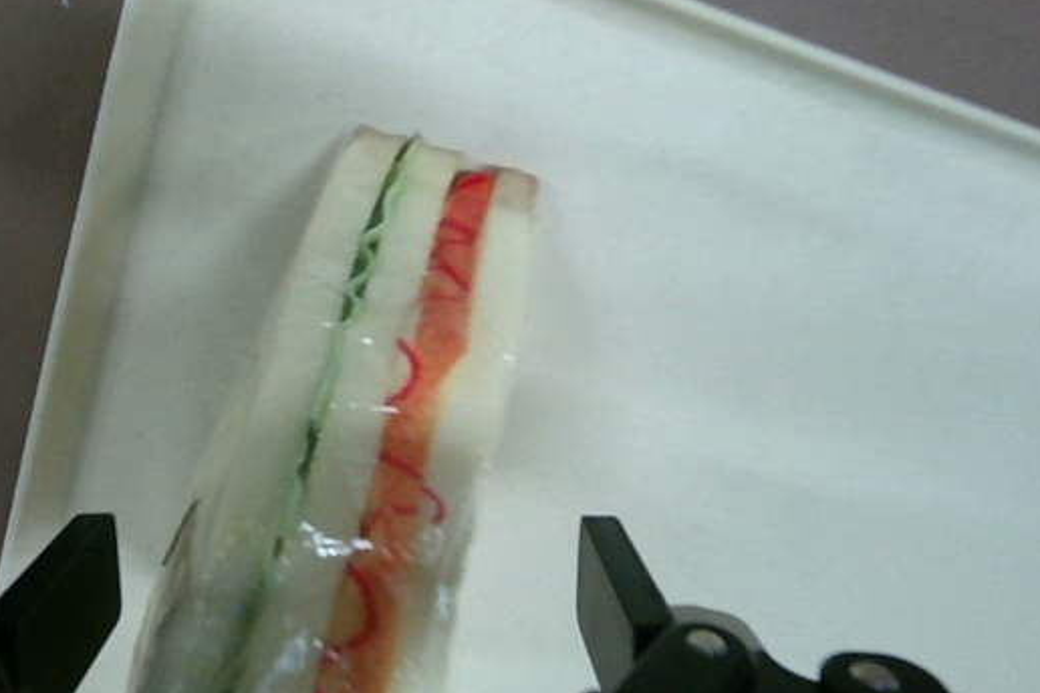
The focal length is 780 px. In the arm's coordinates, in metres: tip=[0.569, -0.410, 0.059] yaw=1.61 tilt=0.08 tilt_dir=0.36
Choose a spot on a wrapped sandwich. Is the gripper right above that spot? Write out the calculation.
Wrapped sandwich: at (390, 450)
Spot straight below the gripper: (354, 526)
Gap right in the picture ≈ 0.008 m
Gap up in the picture ≈ 0.024 m
Picture right, in the arm's axes = (cos(yaw), sin(yaw)) = (cos(1.61), sin(1.61)) = (-0.039, 0.999)
Picture up, in the arm's axes = (-sin(yaw), cos(yaw)) = (-0.999, -0.039)
Move = gap right × picture right + gap up × picture up = 0.008 × (-0.039, 0.999) + 0.024 × (-0.999, -0.039) = (-0.024, 0.007) m
Target = tip + move = (0.569, -0.410) + (-0.024, 0.007) = (0.545, -0.403) m
Length of the move = √((-0.024)² + 0.007²) = 0.025 m
Lined up (within 0.02 m)? 0.025 ≥ 0.02, so no
